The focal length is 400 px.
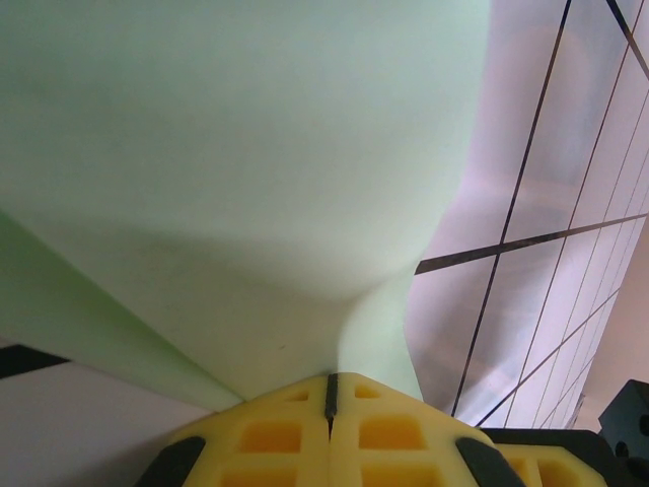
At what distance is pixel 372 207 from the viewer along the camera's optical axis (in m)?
0.088

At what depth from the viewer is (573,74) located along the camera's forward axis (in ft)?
0.506

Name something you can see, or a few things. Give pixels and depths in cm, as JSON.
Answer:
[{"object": "thin pale mint-green paper sheet", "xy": [223, 152], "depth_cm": 5.8}, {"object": "white gridded table", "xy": [548, 203], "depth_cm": 18.1}]

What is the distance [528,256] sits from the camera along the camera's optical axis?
0.184m

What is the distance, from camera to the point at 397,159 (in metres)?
0.089

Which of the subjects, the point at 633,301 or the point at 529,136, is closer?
the point at 529,136

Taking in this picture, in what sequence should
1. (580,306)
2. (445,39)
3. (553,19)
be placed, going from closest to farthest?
(445,39) → (553,19) → (580,306)

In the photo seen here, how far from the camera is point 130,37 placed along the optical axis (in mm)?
45

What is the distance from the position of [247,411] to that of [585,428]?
75.5cm

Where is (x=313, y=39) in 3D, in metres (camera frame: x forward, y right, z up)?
(0.064, -0.001, 0.033)

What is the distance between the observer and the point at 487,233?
0.457ft

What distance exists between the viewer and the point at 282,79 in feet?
0.202

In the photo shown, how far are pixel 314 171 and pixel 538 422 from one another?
15.41 inches

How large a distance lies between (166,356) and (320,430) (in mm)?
28

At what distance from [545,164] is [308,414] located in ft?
0.473

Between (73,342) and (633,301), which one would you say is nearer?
(73,342)

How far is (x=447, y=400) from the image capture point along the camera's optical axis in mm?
162

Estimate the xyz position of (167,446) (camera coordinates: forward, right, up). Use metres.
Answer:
(0.061, -0.024, -0.031)
